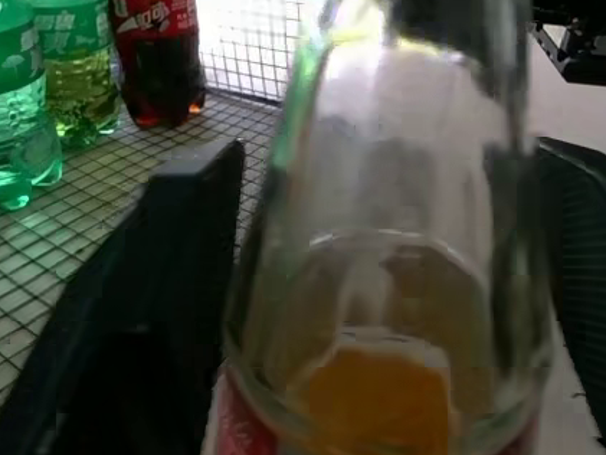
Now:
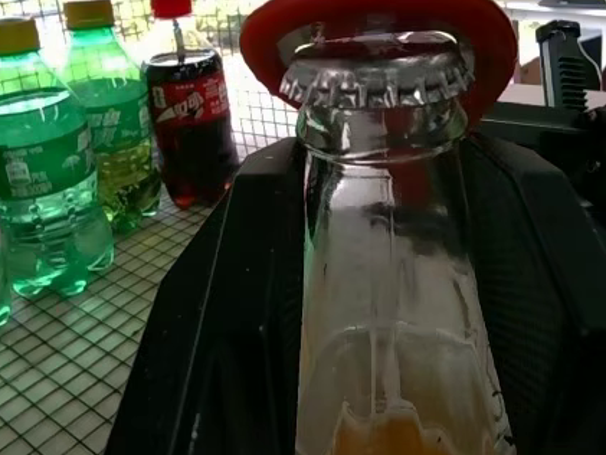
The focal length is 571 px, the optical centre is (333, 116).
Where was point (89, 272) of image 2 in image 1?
[34, 187]
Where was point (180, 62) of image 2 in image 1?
out of view
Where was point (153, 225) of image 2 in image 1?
[109, 143]
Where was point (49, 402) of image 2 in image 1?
out of view
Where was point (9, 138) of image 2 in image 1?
out of view
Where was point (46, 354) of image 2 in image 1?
out of view
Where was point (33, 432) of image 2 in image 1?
out of view
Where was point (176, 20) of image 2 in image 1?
out of view
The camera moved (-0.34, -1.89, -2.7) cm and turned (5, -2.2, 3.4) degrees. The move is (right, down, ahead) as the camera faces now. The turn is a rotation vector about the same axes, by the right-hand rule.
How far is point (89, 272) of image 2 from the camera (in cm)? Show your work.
Match in image 1: (34, 187)
Lens distortion: small
Without the rotation = (34, 187) rotated by (-5, 2.2, -3.4) degrees = (63, 253)
Disparity in x = 63 − 89 = -26 px
Pixels from centre = 63 − 333 = -270 px
Depth = (focal length × move right − pixels from centre × move ahead) ÷ disparity = (571 × (-0.34) − (-270) × (-2.7)) ÷ (-26) = (-194.14 − 729) ÷ (-26) = -923.14 ÷ (-26) = 35.5 cm
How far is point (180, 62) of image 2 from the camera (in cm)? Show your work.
Match in image 1: out of view, so can't triangulate
Depth ≈ 41.5 cm
